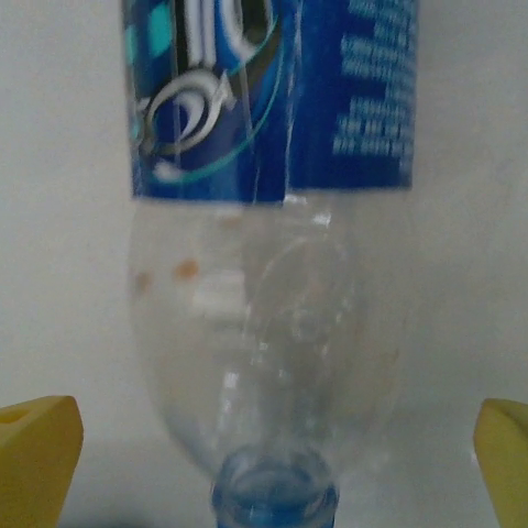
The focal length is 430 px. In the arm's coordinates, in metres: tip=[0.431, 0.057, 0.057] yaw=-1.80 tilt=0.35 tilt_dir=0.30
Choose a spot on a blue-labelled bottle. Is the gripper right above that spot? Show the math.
Blue-labelled bottle: at (271, 107)
Spot straight below the gripper: (301, 353)
Error right in the picture ≈ 0.002 m
Error up in the picture ≈ 0.061 m
Picture right, in the arm's axes = (cos(yaw), sin(yaw)) = (cos(-1.80), sin(-1.80)) = (-0.227, -0.974)
Picture up, in the arm's axes = (-sin(yaw), cos(yaw)) = (0.974, -0.227)
Move = error right · picture right + error up · picture up = 0.002 · (-0.227, -0.974) + 0.061 · (0.974, -0.227) = (0.059, -0.016) m
New position = tip + move = (0.431, 0.057) + (0.059, -0.016) = (0.490, 0.041) m
Distance to move = √(0.059² + (-0.016)²) = 0.061 m
Lined up (within 0.02 m)? 0.061 ≥ 0.02, so no
